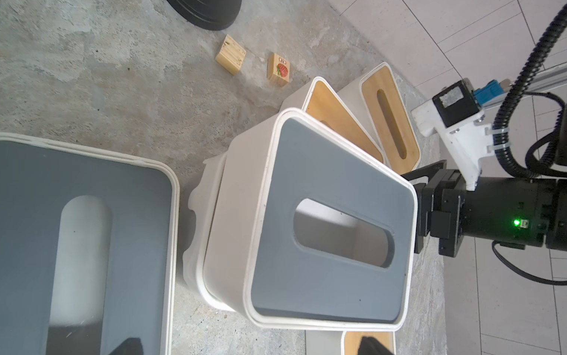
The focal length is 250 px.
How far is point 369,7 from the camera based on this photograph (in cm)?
53.2

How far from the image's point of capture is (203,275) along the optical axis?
0.15 m

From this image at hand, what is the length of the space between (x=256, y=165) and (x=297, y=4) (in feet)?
1.22

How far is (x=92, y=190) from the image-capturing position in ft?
0.51

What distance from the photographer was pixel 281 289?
0.14 meters

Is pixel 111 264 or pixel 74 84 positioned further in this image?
pixel 74 84

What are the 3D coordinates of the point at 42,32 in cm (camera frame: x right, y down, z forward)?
(-20.2, -11.4, 19.7)

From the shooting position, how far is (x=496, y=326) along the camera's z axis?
61.2cm

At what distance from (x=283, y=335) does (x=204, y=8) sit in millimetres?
380

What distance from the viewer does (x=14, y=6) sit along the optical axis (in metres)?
0.19

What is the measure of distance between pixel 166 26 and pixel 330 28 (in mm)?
306

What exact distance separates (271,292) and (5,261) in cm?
15.6

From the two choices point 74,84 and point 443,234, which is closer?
point 74,84

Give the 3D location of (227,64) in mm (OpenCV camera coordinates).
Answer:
(-70, -126, 308)

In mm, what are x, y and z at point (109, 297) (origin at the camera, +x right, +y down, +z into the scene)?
(-121, 78, 153)

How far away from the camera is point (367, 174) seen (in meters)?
0.21

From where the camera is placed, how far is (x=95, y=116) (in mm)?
210

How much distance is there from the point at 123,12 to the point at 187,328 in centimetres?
30.1

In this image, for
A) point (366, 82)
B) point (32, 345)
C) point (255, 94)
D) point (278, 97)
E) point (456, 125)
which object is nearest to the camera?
point (32, 345)

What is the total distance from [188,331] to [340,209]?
0.19m

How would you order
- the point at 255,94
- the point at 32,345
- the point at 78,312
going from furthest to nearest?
the point at 255,94, the point at 78,312, the point at 32,345

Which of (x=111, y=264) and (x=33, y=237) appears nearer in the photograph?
(x=33, y=237)

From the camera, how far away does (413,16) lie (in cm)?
55.1
